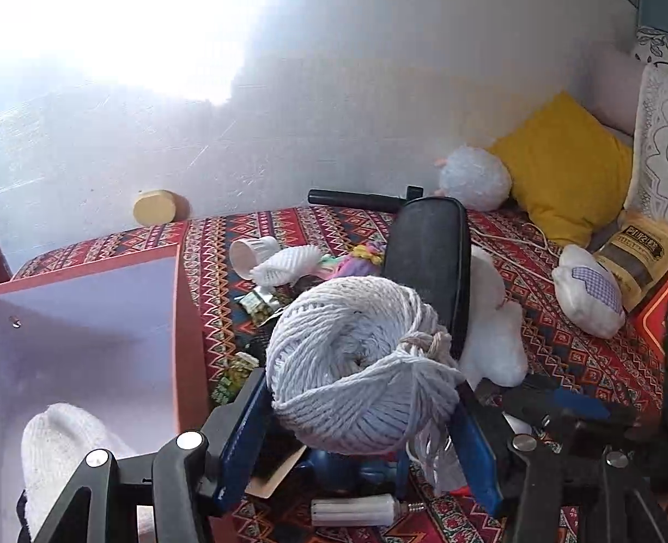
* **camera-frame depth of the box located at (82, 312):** 309 mm
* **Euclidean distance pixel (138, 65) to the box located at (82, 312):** 460 mm
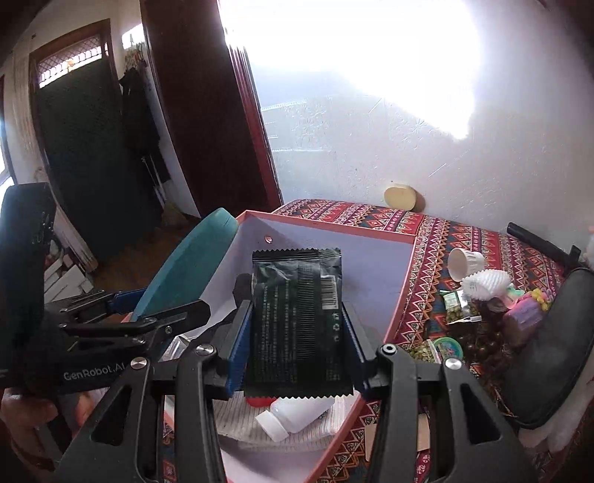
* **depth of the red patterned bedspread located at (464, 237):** 402 mm
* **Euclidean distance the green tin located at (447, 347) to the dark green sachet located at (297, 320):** 258 mm
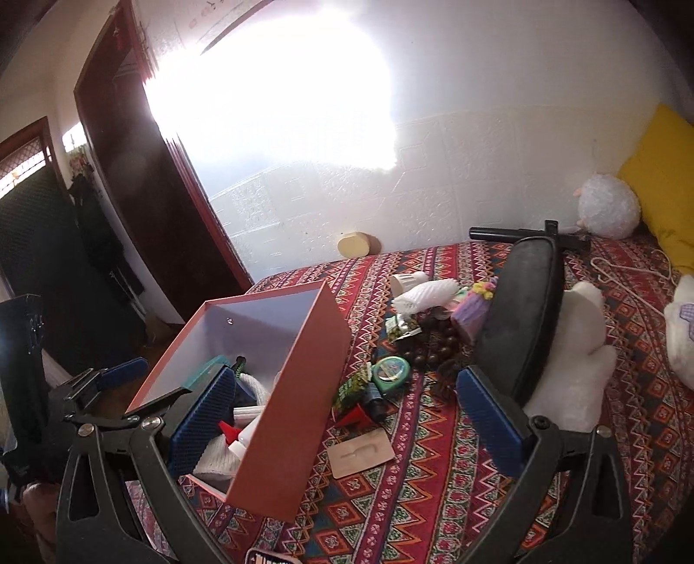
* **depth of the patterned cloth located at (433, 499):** 201 mm
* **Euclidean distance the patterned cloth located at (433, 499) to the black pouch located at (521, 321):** 211 mm
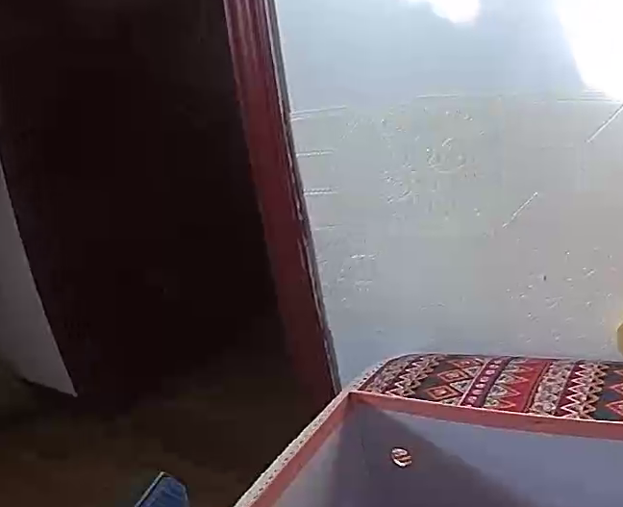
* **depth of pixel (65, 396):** 1610 mm
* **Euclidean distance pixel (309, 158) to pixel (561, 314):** 413 mm
